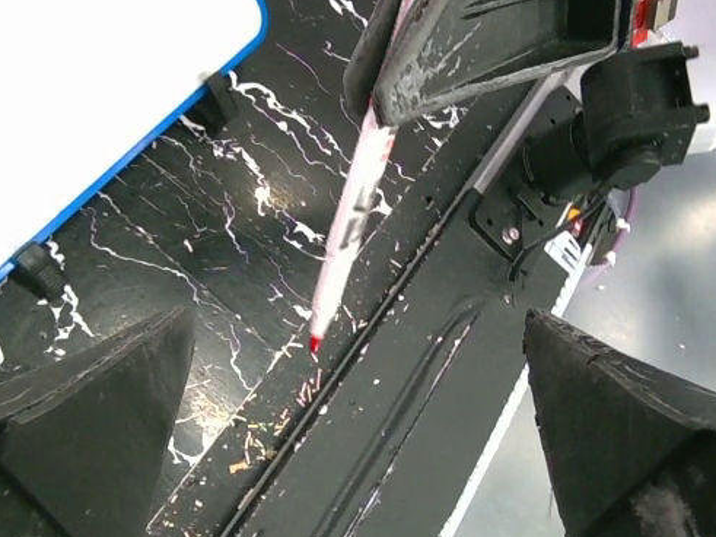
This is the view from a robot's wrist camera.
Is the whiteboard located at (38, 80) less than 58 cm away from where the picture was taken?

yes

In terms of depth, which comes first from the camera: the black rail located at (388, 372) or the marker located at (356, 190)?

marker

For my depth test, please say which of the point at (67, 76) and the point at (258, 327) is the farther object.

point at (258, 327)

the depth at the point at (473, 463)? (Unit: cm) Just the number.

41.3

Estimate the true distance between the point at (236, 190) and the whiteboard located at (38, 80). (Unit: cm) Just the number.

13.5

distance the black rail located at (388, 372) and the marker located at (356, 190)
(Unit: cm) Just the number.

25.0

